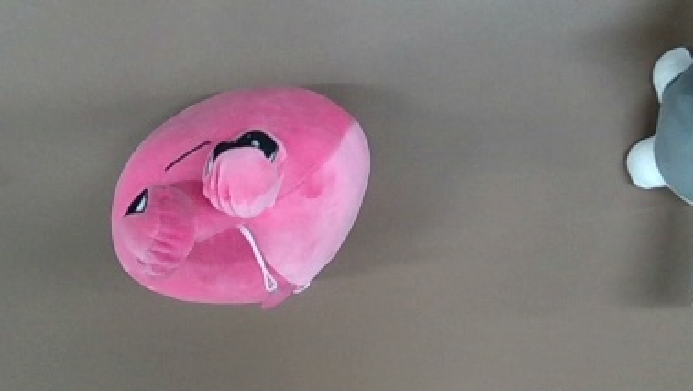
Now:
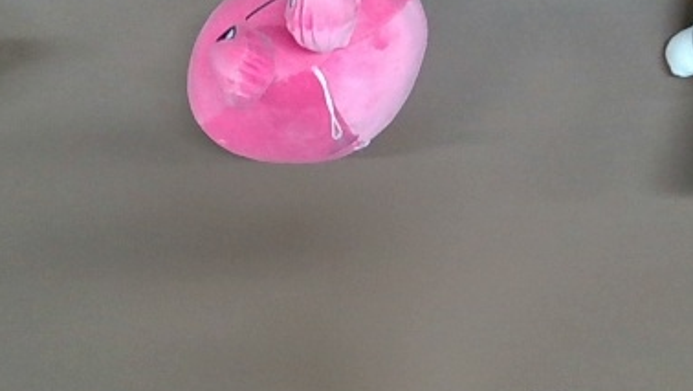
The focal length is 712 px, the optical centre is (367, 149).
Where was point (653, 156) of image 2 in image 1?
[618, 268]
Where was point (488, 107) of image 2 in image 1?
[441, 223]
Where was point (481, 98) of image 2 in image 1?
[433, 214]
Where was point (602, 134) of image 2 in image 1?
[563, 248]
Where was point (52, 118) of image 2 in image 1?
out of view
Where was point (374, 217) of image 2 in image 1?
[325, 340]
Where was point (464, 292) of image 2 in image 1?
out of view
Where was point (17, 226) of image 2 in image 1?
out of view
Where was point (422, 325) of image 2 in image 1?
out of view
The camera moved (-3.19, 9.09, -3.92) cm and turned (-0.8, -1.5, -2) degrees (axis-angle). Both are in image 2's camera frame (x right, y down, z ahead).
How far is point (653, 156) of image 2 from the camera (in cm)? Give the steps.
Match in image 1: (618, 268)
Lens distortion: small
Without the rotation = (618, 268) rotated by (0.8, 1.5, 2) degrees = (634, 268)
Parallax in y = 268 - 156 = 112 px
Pixels from centre = 268 - 149 = 119 px
Depth = (focal length * move down - pixels from centre * move ahead) / parallax = (712 * 9.09 - 119 * (-3.92)) / 112 = (6472.08 - (-466.48)) / 112 = 6938.56 / 112 = 62.0 cm
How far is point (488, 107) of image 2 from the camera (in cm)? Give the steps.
Match in image 1: (441, 223)
Lens distortion: small
Without the rotation = (441, 223) rotated by (0.8, 1.5, 2) degrees = (457, 216)
Parallax in y = 216 - 107 = 109 px
Pixels from centre = 216 - 149 = 67 px
Depth = (focal length * move down - pixels from centre * move ahead) / parallax = (712 * 9.09 - 67 * (-3.92)) / 109 = (6472.08 - (-262.64)) / 109 = 6734.72 / 109 = 61.8 cm
